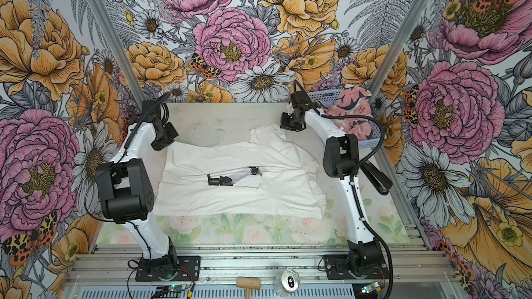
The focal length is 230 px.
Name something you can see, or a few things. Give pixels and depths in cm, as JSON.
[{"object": "wooden mallet", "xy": [251, 281], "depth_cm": 71.6}, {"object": "aluminium front rail", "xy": [94, 267], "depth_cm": 77.7}]
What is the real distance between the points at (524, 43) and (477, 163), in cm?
32.9
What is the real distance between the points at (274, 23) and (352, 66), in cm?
43.8
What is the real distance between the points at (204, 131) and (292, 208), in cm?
54.1
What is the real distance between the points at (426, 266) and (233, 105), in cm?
100.9
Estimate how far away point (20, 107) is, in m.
0.58
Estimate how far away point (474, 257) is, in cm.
68.8
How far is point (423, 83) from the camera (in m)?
0.88
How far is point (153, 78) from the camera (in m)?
1.15
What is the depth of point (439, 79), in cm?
80.8
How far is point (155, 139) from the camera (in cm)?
77.7
